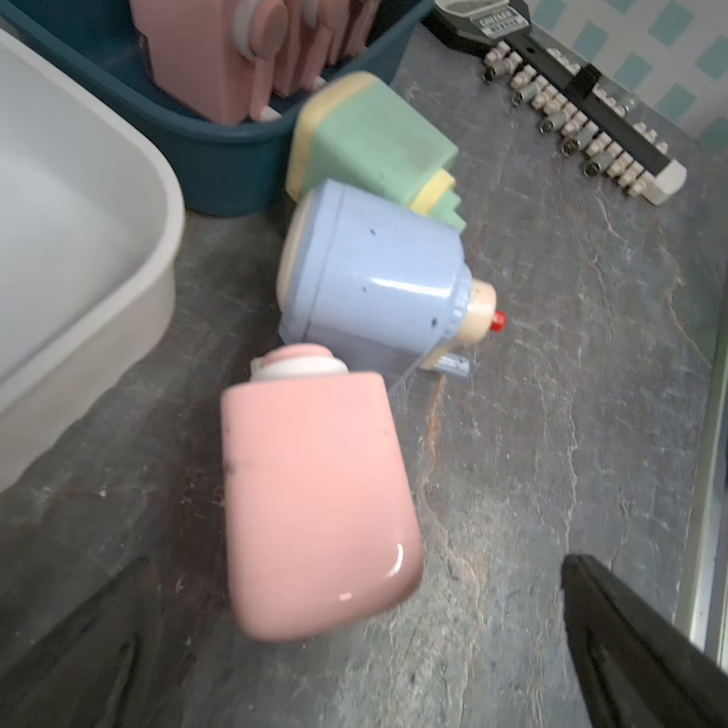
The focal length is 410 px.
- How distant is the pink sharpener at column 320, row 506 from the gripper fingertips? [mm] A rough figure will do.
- 21 mm
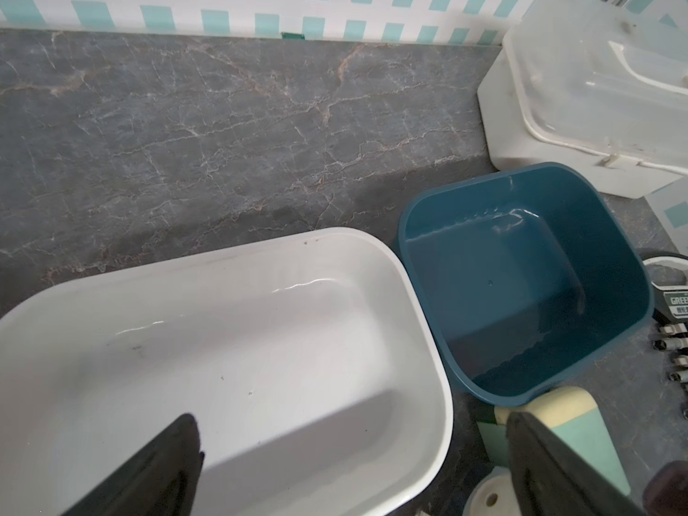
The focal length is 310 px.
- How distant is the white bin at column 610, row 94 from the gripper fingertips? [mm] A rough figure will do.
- 369 mm
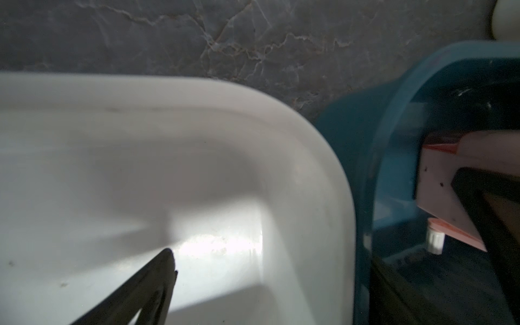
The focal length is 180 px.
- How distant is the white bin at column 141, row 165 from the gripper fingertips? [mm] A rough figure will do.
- 78 mm
